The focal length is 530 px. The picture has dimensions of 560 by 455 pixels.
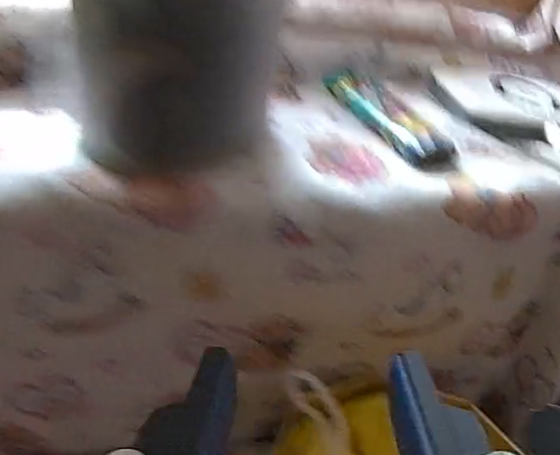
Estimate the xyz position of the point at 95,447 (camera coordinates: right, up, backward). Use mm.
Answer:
(-89, -105, -226)

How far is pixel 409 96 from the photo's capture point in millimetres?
249

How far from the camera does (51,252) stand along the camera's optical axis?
163mm

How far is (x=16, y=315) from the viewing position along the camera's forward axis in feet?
0.568

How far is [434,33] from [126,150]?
0.189 m

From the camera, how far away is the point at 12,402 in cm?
19.7

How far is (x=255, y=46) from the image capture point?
0.167 m

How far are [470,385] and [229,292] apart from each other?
0.531 ft

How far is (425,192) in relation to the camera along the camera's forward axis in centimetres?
18.8

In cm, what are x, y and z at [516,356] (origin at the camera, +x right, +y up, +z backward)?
(13.2, -7.3, -26.9)

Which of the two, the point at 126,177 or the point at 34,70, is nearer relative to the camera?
the point at 126,177

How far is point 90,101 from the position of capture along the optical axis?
167 millimetres

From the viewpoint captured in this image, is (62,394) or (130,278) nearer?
(130,278)

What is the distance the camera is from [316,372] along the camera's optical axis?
0.234 m

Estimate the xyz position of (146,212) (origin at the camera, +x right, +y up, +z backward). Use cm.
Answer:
(-4.2, 0.5, -16.3)

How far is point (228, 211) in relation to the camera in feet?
0.558

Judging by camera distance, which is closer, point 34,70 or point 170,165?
point 170,165

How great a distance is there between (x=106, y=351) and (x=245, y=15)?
0.435ft

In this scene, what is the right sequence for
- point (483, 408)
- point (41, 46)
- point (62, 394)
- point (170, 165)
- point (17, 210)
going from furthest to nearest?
point (483, 408) > point (41, 46) > point (62, 394) > point (170, 165) > point (17, 210)

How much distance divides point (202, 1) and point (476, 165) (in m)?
0.126

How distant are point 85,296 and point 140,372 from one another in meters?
0.046

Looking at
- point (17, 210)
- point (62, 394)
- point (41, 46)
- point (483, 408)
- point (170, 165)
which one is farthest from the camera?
point (483, 408)

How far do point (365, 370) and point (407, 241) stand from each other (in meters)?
0.080
